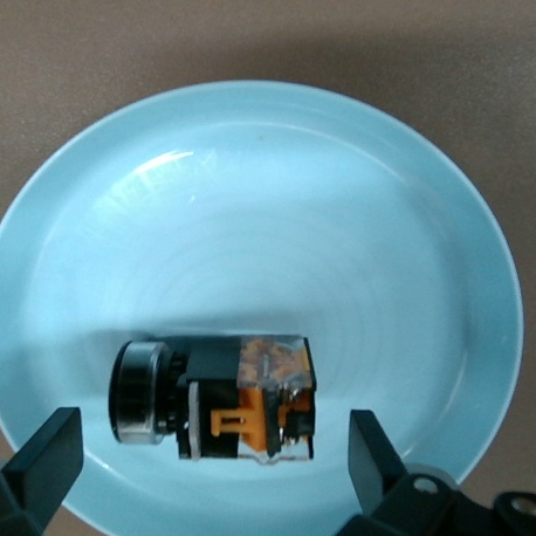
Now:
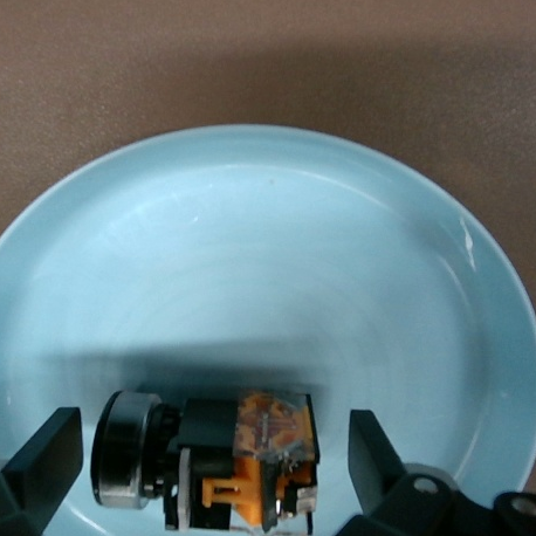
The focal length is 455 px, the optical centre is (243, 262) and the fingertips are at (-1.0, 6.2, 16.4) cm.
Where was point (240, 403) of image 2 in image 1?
[243, 346]
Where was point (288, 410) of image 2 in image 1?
[287, 350]
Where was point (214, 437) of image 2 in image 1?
[219, 370]
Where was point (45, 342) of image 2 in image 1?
[59, 305]
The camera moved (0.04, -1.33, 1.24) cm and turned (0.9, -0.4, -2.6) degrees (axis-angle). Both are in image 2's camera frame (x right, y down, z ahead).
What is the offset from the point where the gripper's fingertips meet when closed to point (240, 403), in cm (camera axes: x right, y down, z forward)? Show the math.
Same point in image 1: (243, 346)
Lens distortion: small
Corrected for the turn = (243, 346) rotated by (-0.9, 0.4, 2.6) degrees = (242, 353)
Shift in y = 353 - 403 = -50 px
Pixels from centre = 353 - 262 = 91 px
Depth = (focal length * move down - pixels from centre * move ahead) / shift = (455 * (-1.33) - 91 * 1.24) / (-50) = (-605.15 - 112.84) / (-50) = -717.99 / (-50) = 14.4 cm
Right of the camera = (x - centre x) * depth / focal length = (240 - 243) * 14.4 / 455 = -0.1 cm
Down from the camera = (y - centre y) * depth / focal length = (403 - 262) * 14.4 / 455 = 4.5 cm
From the fingertips = (right, down, depth) - fingertips = (-0.1, 4.5, 14.4) - (-1.0, 6.2, 16.4) = (0.9, -1.7, -2.0) cm
Between the fingers? no
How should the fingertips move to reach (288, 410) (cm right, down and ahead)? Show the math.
Same point in image 1: (287, 350)
Lens distortion: small
Corrected for the turn = (287, 350) rotated by (-0.9, 0.4, 2.6) degrees = (286, 359)
Shift in y = 359 - 410 = -51 px
Pixels from centre = 359 - 262 = 97 px
Depth = (focal length * move down - pixels from centre * move ahead) / shift = (455 * (-1.33) - 97 * 1.24) / (-51) = (-605.15 - 120.28) / (-51) = -725.43 / (-51) = 14.2 cm
Right of the camera = (x - centre x) * depth / focal length = (288 - 243) * 14.2 / 455 = 1.4 cm
Down from the camera = (y - centre y) * depth / focal length = (410 - 262) * 14.2 / 455 = 4.6 cm
From the fingertips = (right, down, depth) - fingertips = (1.4, 4.6, 14.2) - (-1.0, 6.2, 16.4) = (2.4, -1.6, -2.2) cm
Between the fingers? maybe
